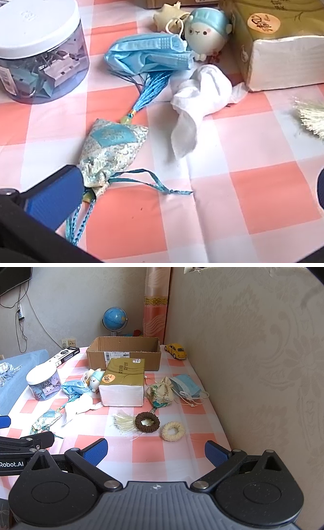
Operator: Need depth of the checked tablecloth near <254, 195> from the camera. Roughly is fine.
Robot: Approx. 256 millimetres.
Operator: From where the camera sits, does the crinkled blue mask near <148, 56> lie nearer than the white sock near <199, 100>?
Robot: No.
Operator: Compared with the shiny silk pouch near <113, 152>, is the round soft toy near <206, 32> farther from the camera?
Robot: Yes.
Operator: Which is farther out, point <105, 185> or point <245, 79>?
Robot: Point <245, 79>.
